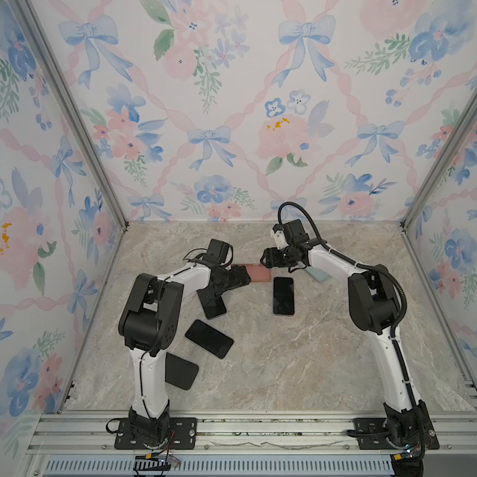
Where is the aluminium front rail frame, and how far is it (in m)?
(289, 438), 0.759 m
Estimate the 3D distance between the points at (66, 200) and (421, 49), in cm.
108.5
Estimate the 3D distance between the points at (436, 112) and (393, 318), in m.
0.692
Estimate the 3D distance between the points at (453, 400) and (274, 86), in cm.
101.8
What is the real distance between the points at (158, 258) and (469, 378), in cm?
108.0
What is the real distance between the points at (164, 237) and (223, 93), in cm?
57.2
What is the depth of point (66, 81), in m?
0.843
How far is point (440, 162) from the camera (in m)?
1.016
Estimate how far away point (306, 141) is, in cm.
99.9
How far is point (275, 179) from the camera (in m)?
1.105
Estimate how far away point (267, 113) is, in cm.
92.8
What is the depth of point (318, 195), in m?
1.171
